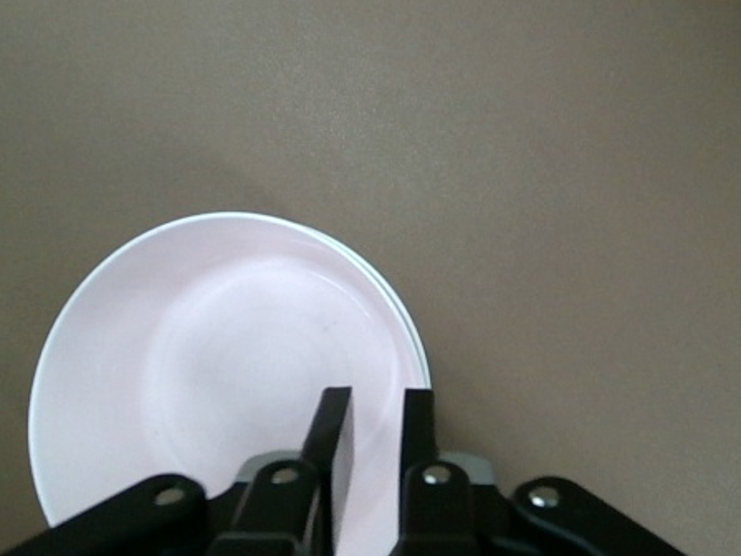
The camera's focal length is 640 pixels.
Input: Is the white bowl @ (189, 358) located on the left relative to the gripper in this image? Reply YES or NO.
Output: YES.
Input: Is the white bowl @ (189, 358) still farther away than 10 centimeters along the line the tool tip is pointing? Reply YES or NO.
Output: NO.
